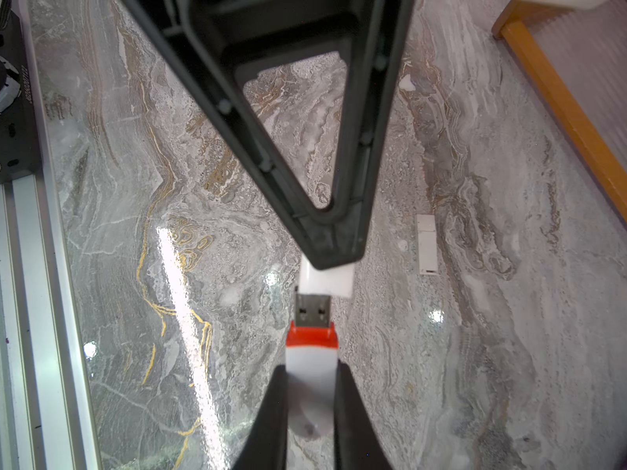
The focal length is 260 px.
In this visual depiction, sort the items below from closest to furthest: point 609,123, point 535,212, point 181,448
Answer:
point 181,448
point 535,212
point 609,123

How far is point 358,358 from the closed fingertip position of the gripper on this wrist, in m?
0.160

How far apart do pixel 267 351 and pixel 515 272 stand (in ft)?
0.818

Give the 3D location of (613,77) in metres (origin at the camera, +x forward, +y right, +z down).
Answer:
(0.315, 0.353, -0.174)

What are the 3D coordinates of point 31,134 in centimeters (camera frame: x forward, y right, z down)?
(26.3, -29.0, -9.6)

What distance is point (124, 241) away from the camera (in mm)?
252

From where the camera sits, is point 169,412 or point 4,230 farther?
point 4,230

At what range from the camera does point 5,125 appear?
26.0 cm

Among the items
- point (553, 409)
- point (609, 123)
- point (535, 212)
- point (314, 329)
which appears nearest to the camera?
point (314, 329)

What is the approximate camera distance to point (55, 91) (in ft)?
0.925

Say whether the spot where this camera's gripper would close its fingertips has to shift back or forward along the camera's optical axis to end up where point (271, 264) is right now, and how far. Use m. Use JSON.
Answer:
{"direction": "forward", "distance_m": 0.158}

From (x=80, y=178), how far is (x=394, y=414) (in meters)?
0.368

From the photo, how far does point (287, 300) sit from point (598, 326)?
0.295 m

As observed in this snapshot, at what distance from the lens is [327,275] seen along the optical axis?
0.259 ft

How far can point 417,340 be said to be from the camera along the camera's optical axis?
0.807 ft

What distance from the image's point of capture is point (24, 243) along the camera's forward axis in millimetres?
248

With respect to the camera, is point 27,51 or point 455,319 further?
point 27,51

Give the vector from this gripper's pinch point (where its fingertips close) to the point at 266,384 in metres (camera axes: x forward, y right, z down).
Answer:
(0.136, -0.040, 0.073)

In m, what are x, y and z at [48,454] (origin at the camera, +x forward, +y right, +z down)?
(0.215, -0.218, 0.168)

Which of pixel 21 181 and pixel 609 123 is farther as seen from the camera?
pixel 609 123

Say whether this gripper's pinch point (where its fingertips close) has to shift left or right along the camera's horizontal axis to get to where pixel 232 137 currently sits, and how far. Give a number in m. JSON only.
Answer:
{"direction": "left", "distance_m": 0.018}

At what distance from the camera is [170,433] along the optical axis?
0.221m

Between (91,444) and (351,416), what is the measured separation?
0.273m

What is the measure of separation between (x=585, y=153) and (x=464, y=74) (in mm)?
146

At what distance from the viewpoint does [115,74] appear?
0.948 feet

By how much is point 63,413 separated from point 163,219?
17.2 cm

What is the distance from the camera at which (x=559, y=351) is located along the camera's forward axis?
0.822 ft
